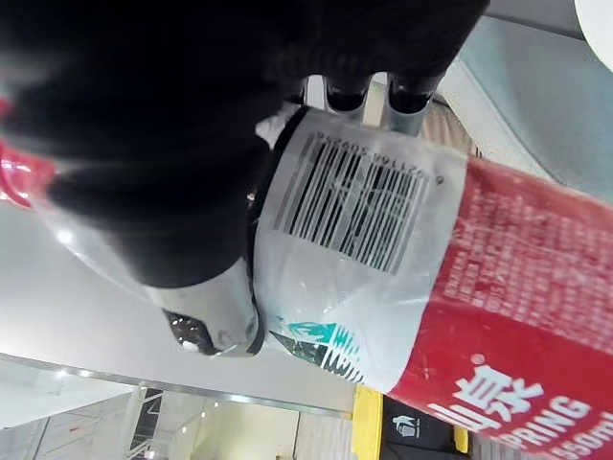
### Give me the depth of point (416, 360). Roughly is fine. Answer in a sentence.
I'd say 0.07 m.

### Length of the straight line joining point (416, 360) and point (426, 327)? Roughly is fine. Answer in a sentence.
That's roughly 0.01 m.

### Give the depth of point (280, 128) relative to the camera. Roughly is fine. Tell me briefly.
Close to 0.08 m.

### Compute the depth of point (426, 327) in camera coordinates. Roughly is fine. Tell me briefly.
Roughly 0.07 m from the viewpoint.

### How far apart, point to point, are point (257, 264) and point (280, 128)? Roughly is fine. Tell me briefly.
Roughly 0.04 m.

